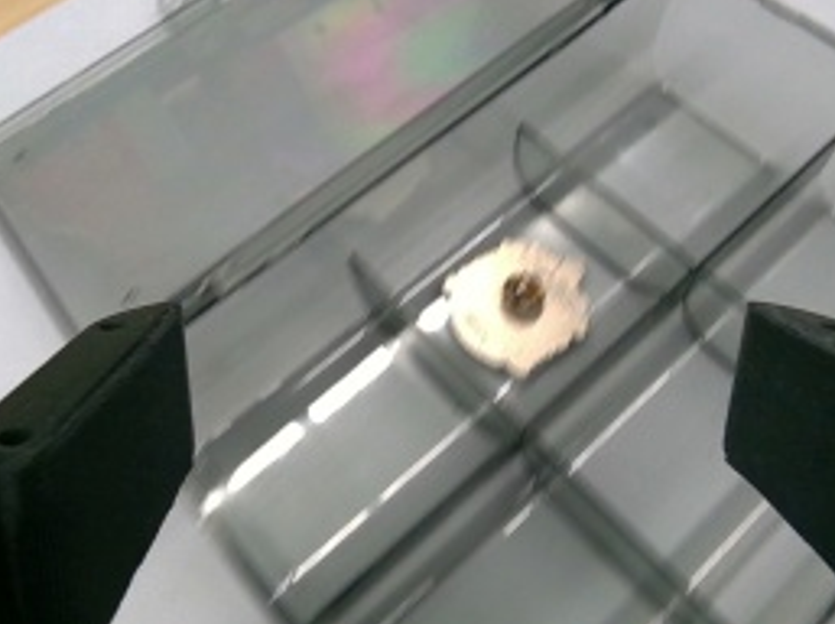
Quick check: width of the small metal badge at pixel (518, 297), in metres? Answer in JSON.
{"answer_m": 0.041}
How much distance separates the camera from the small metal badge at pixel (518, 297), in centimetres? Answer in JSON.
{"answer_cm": 19.1}
